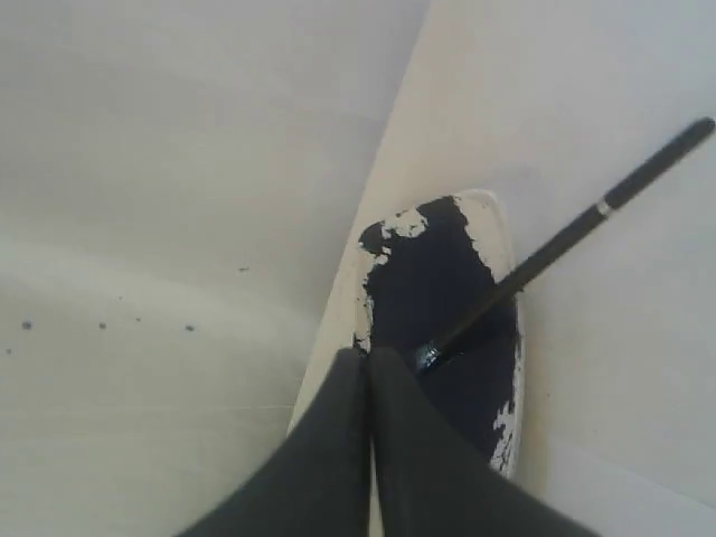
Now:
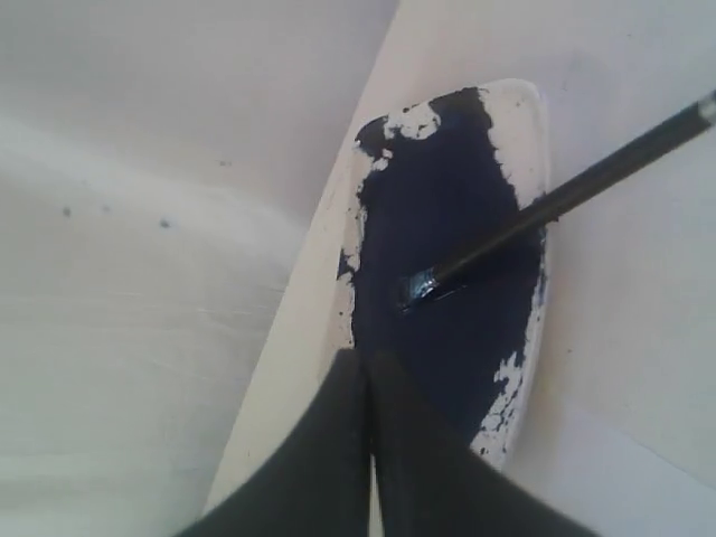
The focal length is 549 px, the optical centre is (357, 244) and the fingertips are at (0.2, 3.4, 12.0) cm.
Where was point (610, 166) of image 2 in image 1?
[555, 241]
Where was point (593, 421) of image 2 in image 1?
[573, 449]
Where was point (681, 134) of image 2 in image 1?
[592, 223]
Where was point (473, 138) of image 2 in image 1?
[454, 233]
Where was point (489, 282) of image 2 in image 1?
[480, 347]
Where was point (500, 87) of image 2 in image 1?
[468, 195]
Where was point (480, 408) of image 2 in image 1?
[486, 455]
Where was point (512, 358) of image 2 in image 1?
[506, 407]
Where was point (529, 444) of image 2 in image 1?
[527, 479]
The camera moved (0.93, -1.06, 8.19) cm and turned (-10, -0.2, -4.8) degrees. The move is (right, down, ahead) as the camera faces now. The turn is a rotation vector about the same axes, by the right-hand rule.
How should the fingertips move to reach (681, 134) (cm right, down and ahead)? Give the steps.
Match in image 1: (592, 223)
Lens distortion: small
With the camera's turn undone = (592, 223) rotated by (10, 0.2, 4.8) degrees = (604, 146)
Parallax in x = 604 - 681 = -77 px
Pixels from centre = 604 - 357 = 247 px
Depth = (focal length · move right - pixels from centre · move ahead) / parallax = (549 · 0.93 - 247 · 8.19) / (-77) = (510.57 - 2022.93) / (-77) = -1512.36 / (-77) = 19.6 cm
Right of the camera ≈ 11.4 cm
Down from the camera ≈ -3.9 cm
From the fingertips = (right, down, depth) - fingertips = (11.4, -3.9, 19.6) - (0.2, 3.4, 12.0) = (11.2, -7.3, 7.6) cm
Between the fingers? no
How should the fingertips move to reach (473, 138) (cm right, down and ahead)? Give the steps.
Match in image 1: (454, 233)
Lens distortion: small, but there's too little parallax to triangulate reliably
Estimated depth ≈ 35.1 cm
Right of the camera = (x - centre x) · depth / focal length = (473 - 357) · 35.1 / 549 = 7.4 cm
Down from the camera = (y - centre y) · depth / focal length = (138 - 244) · 35.1 / 549 = -6.8 cm
From the fingertips = (right, down, depth) - fingertips = (7.4, -6.8, 35.1) - (0.2, 3.4, 12.0) = (7.2, -10.2, 23.1) cm
Between the fingers? no
